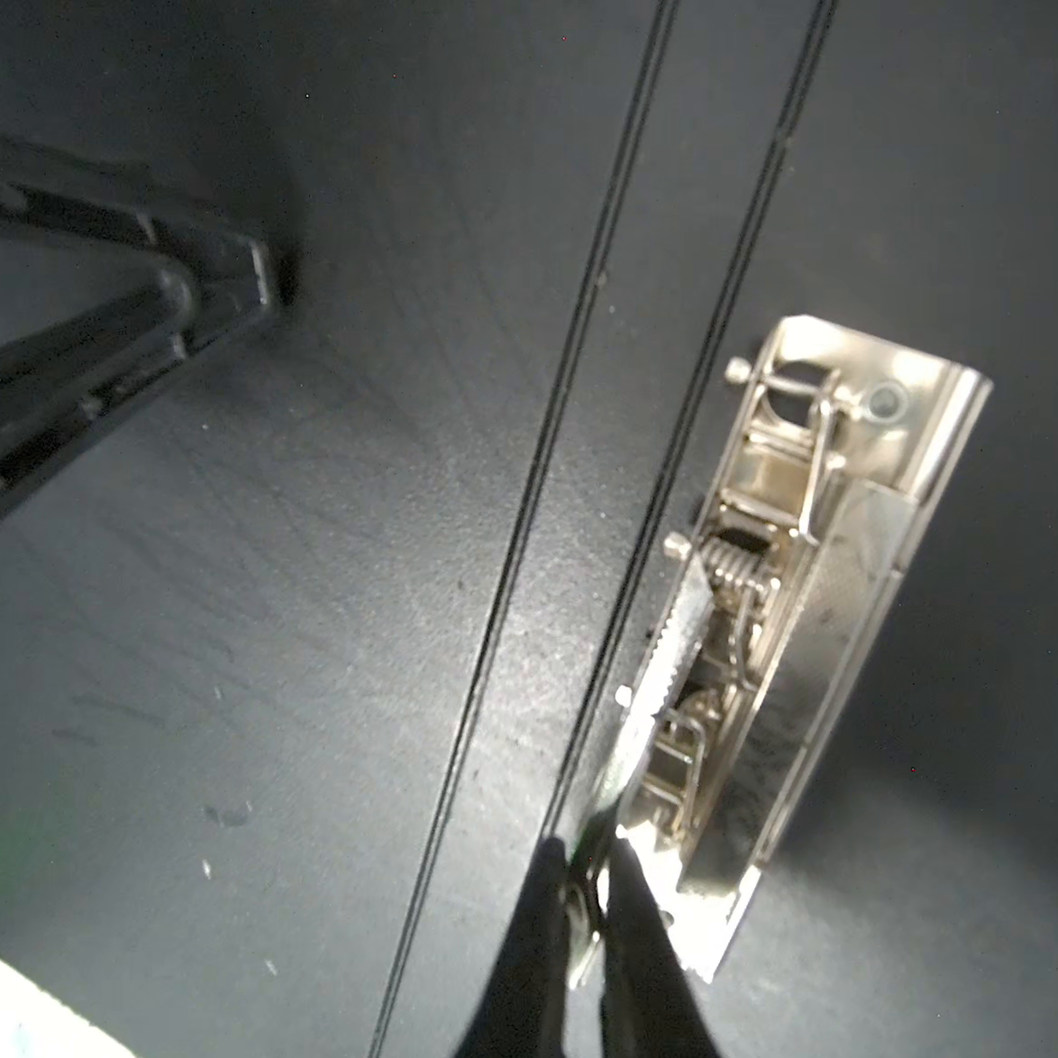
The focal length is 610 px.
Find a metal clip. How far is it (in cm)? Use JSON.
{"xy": [858, 411], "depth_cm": 8.3}
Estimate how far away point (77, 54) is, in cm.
10.8
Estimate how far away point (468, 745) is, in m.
0.11
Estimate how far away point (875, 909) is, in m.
0.10
